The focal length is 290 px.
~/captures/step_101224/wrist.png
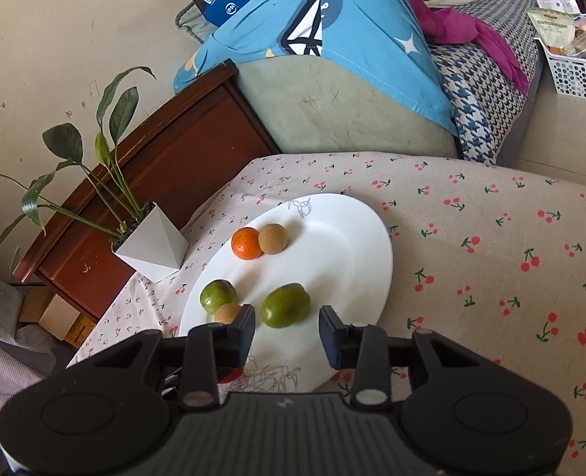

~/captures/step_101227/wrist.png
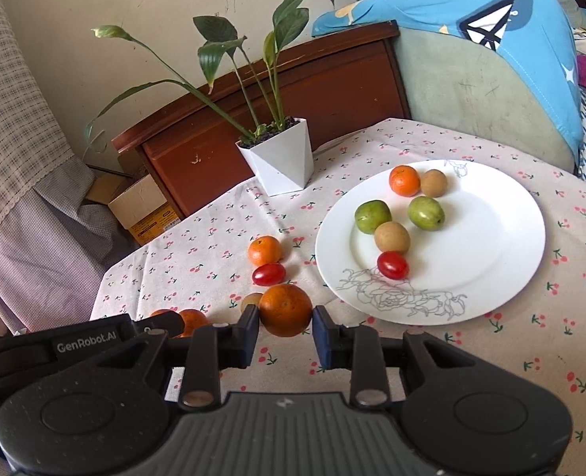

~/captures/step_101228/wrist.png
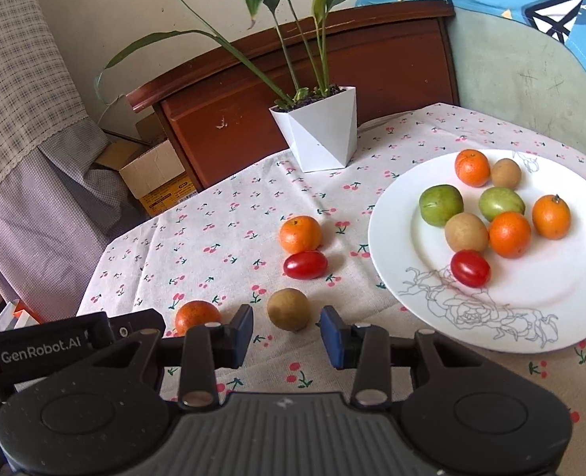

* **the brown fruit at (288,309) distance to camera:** 0.166 meters
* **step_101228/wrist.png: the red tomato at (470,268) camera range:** 0.143 meters
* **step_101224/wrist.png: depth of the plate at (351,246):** 0.224 meters
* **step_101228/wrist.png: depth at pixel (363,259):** 0.206 meters
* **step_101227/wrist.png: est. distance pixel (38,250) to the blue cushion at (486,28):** 0.798 meters
